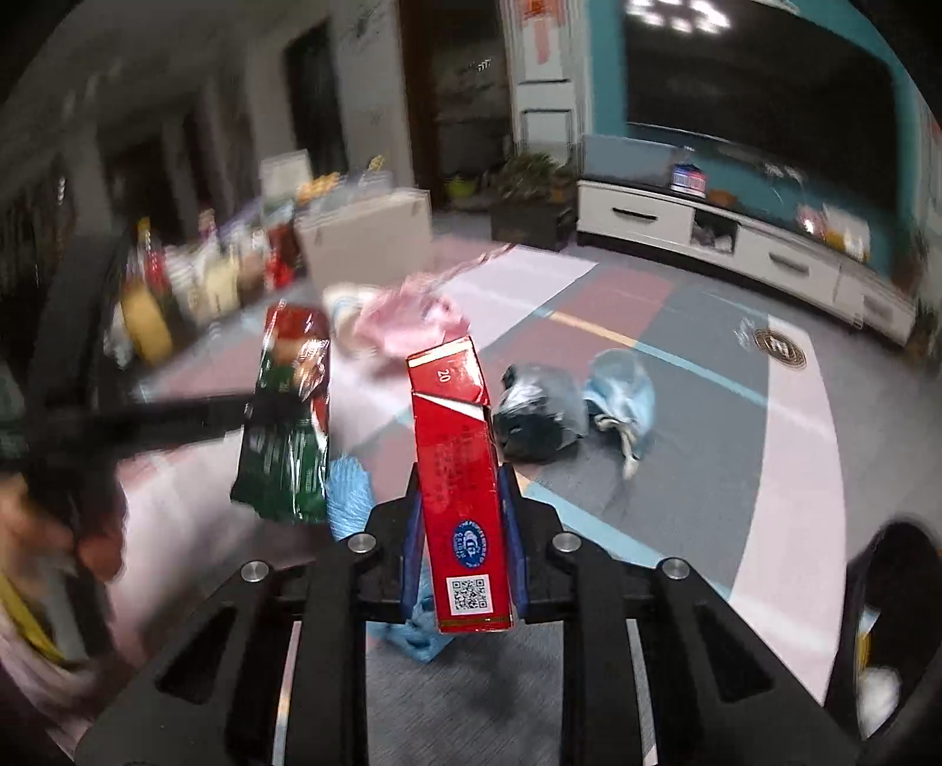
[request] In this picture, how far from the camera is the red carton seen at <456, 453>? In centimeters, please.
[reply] Roughly 10.4 cm.
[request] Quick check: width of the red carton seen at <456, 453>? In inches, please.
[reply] Roughly 0.9 in.
